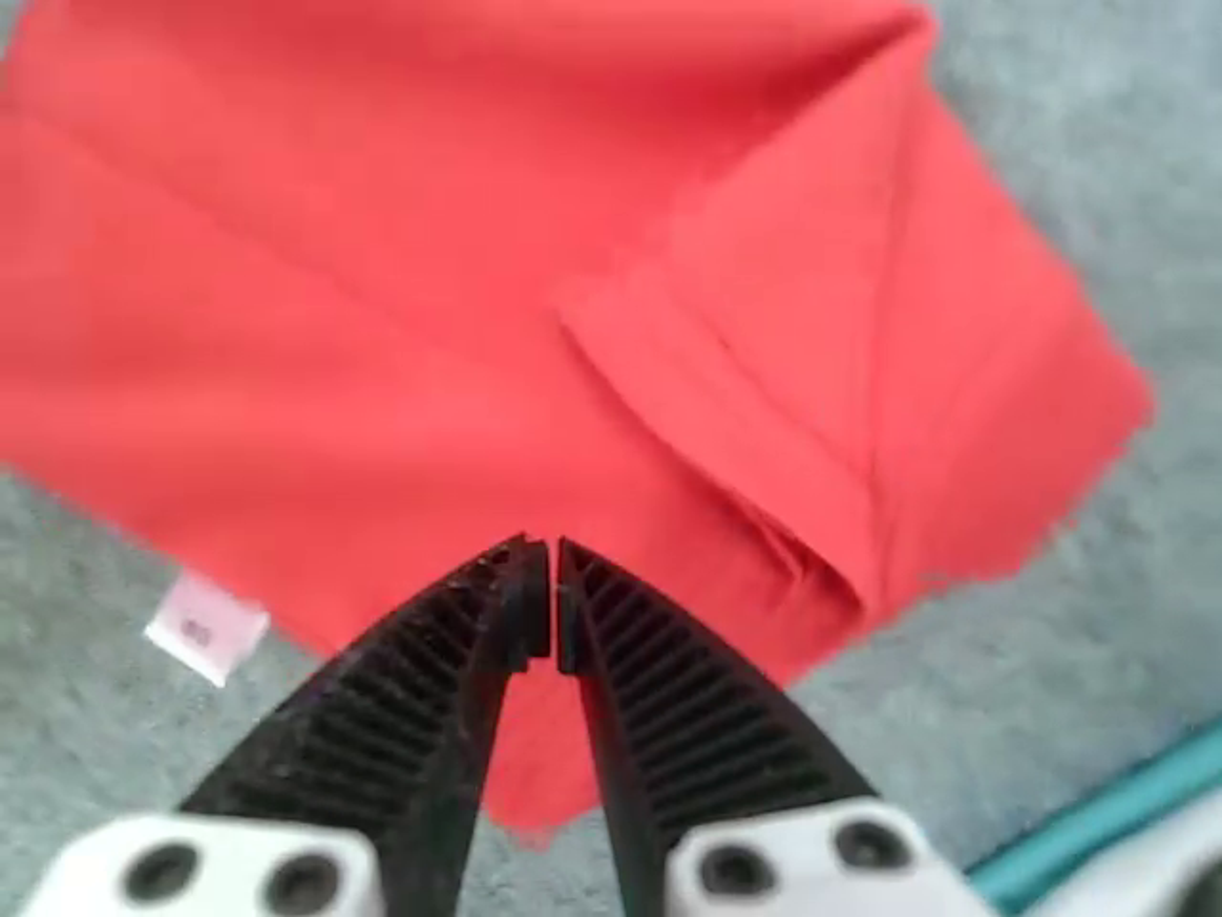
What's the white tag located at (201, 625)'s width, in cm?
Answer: 2.2 cm
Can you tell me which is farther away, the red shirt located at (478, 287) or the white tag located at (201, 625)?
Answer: the white tag
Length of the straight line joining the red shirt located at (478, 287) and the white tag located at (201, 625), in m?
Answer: 0.095 m
